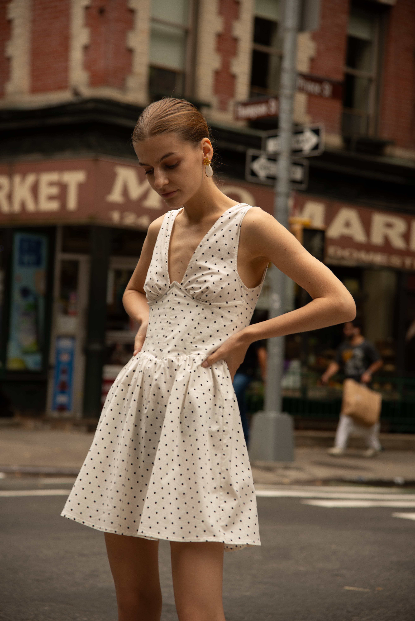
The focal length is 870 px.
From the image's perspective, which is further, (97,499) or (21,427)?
(21,427)

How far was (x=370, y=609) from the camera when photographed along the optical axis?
15.2 feet

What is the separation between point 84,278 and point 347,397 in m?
4.60

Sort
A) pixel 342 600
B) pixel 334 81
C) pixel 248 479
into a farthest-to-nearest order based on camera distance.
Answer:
pixel 334 81, pixel 342 600, pixel 248 479

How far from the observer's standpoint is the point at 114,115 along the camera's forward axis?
42.3ft

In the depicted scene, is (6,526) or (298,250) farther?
(6,526)

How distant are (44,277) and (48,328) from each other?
2.73ft

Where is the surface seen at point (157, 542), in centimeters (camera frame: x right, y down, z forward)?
(-16, 74, 274)

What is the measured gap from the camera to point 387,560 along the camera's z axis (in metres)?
5.82

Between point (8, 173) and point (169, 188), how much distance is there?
1163 centimetres

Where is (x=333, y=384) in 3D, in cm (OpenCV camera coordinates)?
(214, 126, 1479)

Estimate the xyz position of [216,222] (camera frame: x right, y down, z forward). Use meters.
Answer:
(0.03, -0.28, 2.74)

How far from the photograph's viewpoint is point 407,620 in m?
4.45

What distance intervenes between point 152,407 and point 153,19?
39.6 feet

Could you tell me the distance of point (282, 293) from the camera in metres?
10.9

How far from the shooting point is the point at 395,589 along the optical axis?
5059mm

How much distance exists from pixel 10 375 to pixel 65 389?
945 mm

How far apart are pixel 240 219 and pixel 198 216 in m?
0.16

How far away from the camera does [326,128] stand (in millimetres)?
15688

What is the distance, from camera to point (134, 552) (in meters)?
2.68

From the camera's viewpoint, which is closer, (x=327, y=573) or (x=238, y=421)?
(x=238, y=421)

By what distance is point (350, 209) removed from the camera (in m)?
15.7

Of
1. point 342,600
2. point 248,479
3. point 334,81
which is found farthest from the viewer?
point 334,81
